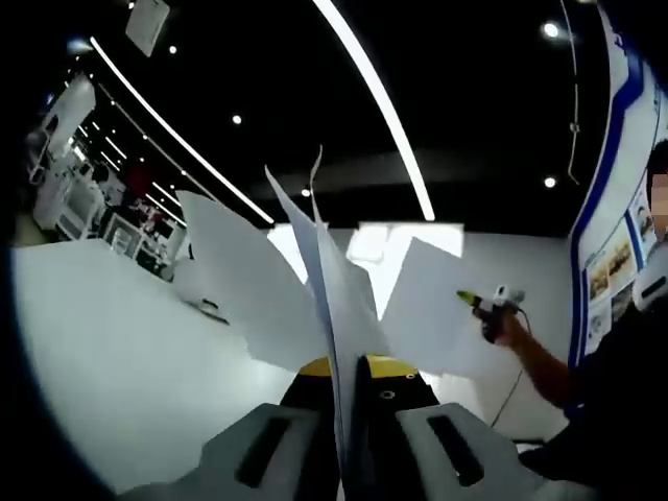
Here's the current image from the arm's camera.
Q1. depth of the spot at pixel (469, 249)
Answer in centimetres. Write numbers in words.
A1. Two hundred fifty-five centimetres.

Q2. Can you tell how far the spot at pixel (257, 191) is from the camera, in centimetres? Write numbers in words.
A2. Three hundred ninety centimetres.

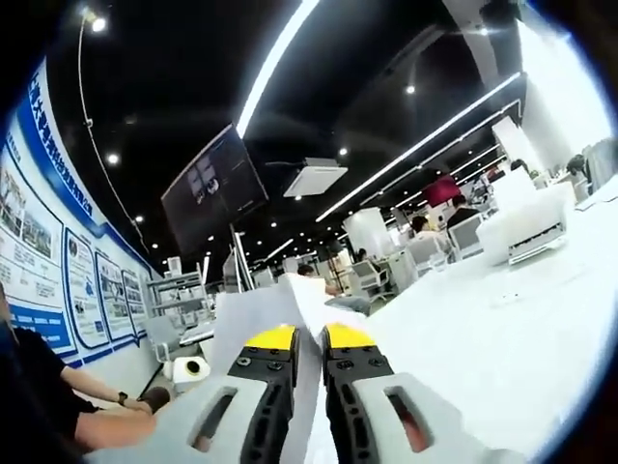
Q3. depth of the spot at pixel (297, 239)
Answer in centimetres. Write numbers in words.
A3. Five hundred twenty-one centimetres.

Q4. Can you tell how far the spot at pixel (278, 204) is from the camera, in centimetres? Write numbers in words.
A4. Four hundred forty-one centimetres.

